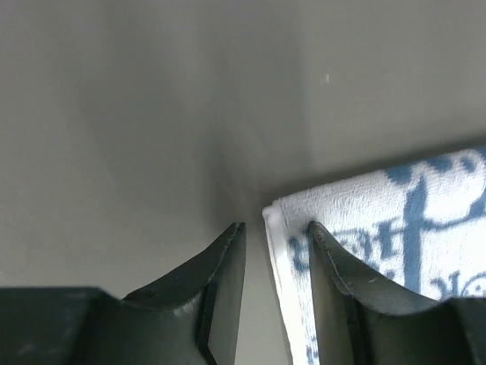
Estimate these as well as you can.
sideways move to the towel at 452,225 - 9.2 cm right.
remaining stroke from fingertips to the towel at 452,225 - 1.9 cm.
